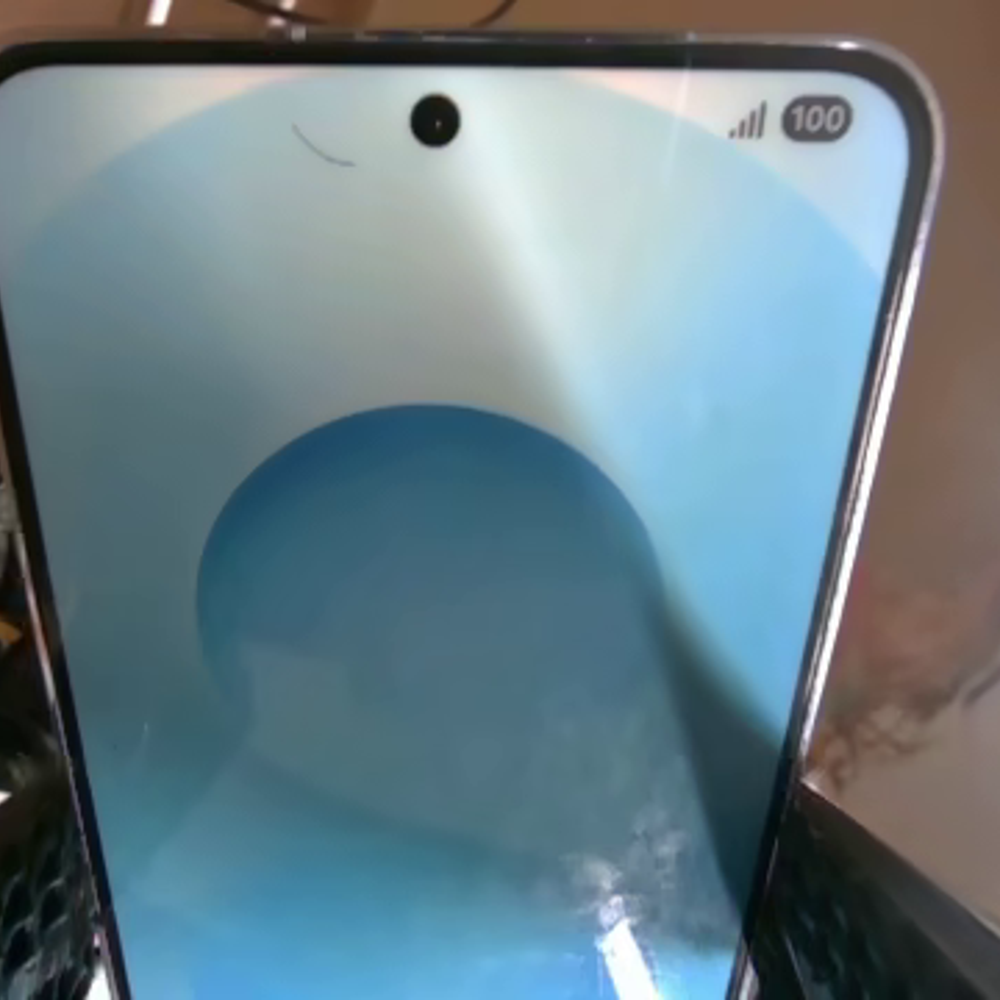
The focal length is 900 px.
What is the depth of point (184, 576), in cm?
7.8
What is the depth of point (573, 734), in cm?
8.4
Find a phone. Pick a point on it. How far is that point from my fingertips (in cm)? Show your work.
Where the fingertips would meet: at (417, 821), depth ≈ 9.5 cm
Phone: at (440, 301), depth ≈ 6.8 cm
Ahead = object depth - fingertip depth = 6.8 - 9.5 = -2.7 cm
Right of the fingertips ≈ 0.2 cm
Down from the fingertips ≈ -4.9 cm
Total distance = sqrt(ahead^2 + right^2 + down^2) = sqrt((-2.7)^2 + 0.2^2 + (-4.9)^2) = 5.6 cm
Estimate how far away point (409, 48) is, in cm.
6.2
